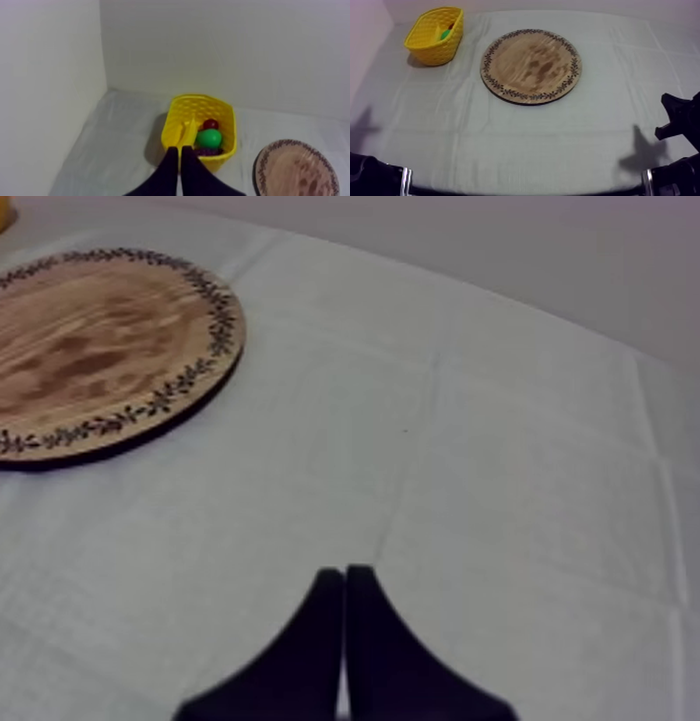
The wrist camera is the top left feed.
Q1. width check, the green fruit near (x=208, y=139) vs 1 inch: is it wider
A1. Yes

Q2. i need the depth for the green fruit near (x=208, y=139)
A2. 22.6 inches

